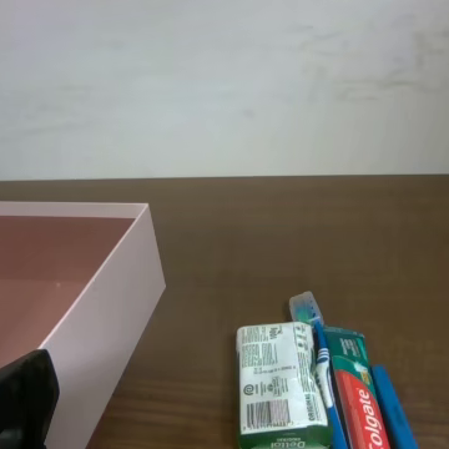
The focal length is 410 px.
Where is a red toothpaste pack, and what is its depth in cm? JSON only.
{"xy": [366, 428], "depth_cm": 24.1}
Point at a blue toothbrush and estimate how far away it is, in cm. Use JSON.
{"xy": [304, 309], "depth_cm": 34.5}
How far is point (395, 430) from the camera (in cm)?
24.3
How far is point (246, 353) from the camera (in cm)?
28.3
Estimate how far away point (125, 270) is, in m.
0.311
